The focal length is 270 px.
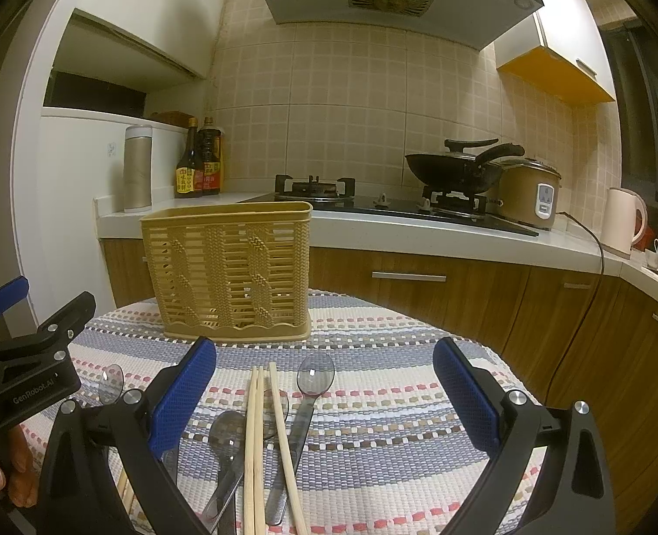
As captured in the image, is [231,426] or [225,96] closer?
[231,426]

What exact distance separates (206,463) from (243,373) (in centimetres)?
10.5

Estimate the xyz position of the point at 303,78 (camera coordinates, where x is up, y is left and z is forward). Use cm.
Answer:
(72.0, 9.6, 83.7)

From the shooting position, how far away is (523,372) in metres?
0.572

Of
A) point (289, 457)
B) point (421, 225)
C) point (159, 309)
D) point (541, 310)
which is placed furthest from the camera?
point (541, 310)

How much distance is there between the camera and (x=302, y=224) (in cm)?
24.7

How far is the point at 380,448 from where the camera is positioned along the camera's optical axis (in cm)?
16.4

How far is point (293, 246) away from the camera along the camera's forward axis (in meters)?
0.254

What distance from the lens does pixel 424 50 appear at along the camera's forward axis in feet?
2.525

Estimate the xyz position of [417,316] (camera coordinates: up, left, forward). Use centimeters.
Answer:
(-9.6, -17.6, 50.7)

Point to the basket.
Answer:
(228, 268)

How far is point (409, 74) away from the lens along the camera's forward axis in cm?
81.4

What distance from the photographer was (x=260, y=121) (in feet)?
2.941

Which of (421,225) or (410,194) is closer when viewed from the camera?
(421,225)

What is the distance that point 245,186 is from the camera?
98.1 centimetres

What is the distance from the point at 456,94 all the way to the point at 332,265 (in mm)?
938

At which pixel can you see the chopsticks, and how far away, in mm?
(258, 442), 156 mm

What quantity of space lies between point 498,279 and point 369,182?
0.635 metres

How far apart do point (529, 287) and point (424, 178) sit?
42.2 cm
